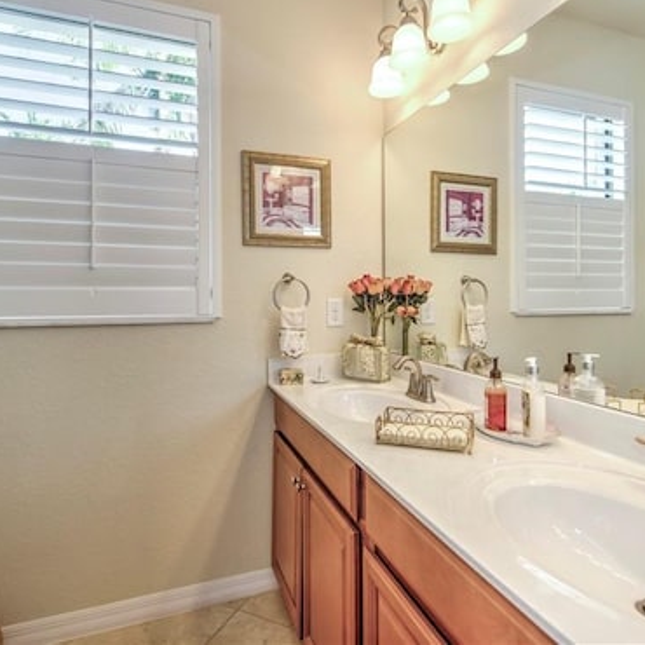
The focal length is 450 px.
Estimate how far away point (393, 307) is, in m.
1.89
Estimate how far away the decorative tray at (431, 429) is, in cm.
110.5
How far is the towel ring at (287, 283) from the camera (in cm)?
188.1
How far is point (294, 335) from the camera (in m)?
1.80
